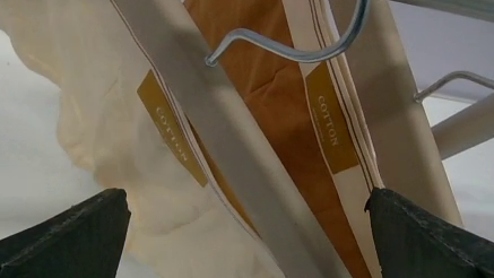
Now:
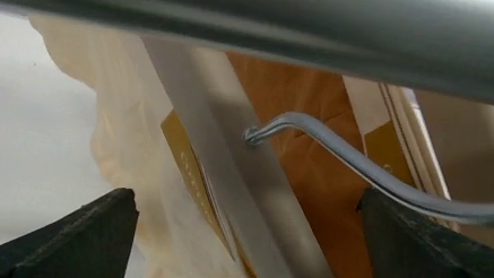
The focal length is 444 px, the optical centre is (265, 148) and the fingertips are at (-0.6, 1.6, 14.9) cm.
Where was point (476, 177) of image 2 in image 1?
[379, 96]
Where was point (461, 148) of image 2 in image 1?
[368, 71]
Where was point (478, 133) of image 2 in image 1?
[378, 55]
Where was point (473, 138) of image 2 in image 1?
[375, 61]
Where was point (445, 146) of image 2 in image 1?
[358, 70]
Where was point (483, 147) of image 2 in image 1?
[382, 68]
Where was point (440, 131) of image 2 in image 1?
[353, 58]
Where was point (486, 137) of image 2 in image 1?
[383, 57]
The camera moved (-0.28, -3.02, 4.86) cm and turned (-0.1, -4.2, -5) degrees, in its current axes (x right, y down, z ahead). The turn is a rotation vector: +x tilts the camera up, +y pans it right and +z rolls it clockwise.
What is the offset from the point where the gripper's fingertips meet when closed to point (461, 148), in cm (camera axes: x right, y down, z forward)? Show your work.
In image 1: (368, 71)
Lens distortion: small
Without the rotation = (368, 71) rotated by (0.1, 4.2, 5) degrees = (410, 80)
Shift in y = 80 − 148 = -68 px
Pixels from centre = 80 − 148 = -68 px
Depth = (focal length × move down − pixels from centre × move ahead) ÷ shift = (444 × (-3.02) − (-68) × 4.86) ÷ (-68) = (-1340.88 − (-330.48)) ÷ (-68) = -1010.4 ÷ (-68) = 14.9 cm
Right of the camera = (x − centre x) × depth ÷ focal length = (461 − 265) × 14.9 ÷ 444 = 6.6 cm
Down from the camera = (y − centre y) × depth ÷ focal length = (148 − 148) × 14.9 ÷ 444 = 0.0 cm
Offset = (right, down, depth) − fingertips = (6.6, 0.0, 14.9) − (-0.6, 1.6, 14.9) = (7.2, -1.6, 0.0) cm
If I closed now, would that point be between the fingertips? no
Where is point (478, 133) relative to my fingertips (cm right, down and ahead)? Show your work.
In image 1: (378, 55)
Lens distortion: small
Without the rotation = (378, 55) rotated by (0.1, 4.2, 5) degrees = (421, 64)
Shift in y = 64 − 133 = -69 px
Pixels from centre = 64 − 148 = -84 px
Depth = (focal length × move down − pixels from centre × move ahead) ÷ shift = (444 × (-3.02) − (-84) × 4.86) ÷ (-69) = (-1340.88 − (-408.24)) ÷ (-69) = -932.64 ÷ (-69) = 13.5 cm
Right of the camera = (x − centre x) × depth ÷ focal length = (478 − 265) × 13.5 ÷ 444 = 6.5 cm
Down from the camera = (y − centre y) × depth ÷ focal length = (133 − 148) × 13.5 ÷ 444 = -0.5 cm
Offset = (right, down, depth) − fingertips = (6.5, -0.5, 13.5) − (-0.6, 1.6, 14.9) = (7.1, -2.1, -1.4) cm
If I closed now, would that point be between the fingertips? no
